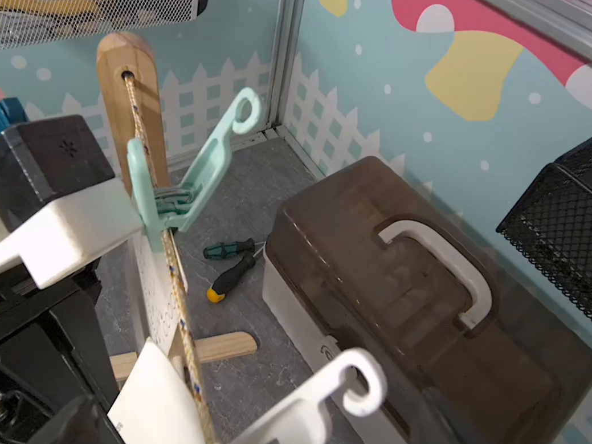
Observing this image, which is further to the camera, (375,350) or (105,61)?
(375,350)

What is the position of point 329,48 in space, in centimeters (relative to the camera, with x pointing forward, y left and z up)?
(68.5, -5.5, 29.0)

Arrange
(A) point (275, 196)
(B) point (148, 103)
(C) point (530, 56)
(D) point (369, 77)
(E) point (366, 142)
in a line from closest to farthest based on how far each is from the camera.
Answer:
1. (B) point (148, 103)
2. (C) point (530, 56)
3. (D) point (369, 77)
4. (E) point (366, 142)
5. (A) point (275, 196)

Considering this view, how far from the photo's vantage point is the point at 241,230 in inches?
26.65

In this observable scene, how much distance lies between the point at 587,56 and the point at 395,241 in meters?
0.229

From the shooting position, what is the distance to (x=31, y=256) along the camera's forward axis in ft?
0.377

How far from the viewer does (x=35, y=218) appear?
4.35 inches

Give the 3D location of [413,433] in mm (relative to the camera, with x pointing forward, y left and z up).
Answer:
(96, -27, -46)

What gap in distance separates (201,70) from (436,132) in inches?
16.95

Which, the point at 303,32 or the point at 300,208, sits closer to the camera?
the point at 300,208

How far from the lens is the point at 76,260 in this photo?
11.1 centimetres

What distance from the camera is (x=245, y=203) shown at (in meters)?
0.713

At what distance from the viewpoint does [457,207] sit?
0.578m

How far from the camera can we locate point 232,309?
589mm

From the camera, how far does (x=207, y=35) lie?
0.661 meters

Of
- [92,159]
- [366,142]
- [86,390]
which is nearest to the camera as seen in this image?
[92,159]

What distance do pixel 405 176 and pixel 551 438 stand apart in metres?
0.369

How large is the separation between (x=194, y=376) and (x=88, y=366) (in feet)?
0.184

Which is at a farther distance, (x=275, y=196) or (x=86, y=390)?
(x=275, y=196)

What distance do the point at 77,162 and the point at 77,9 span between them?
37.6 cm

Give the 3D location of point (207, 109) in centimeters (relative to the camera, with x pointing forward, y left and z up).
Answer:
(77.9, 19.0, 22.2)

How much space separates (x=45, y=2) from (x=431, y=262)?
0.485m

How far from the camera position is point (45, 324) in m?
0.157
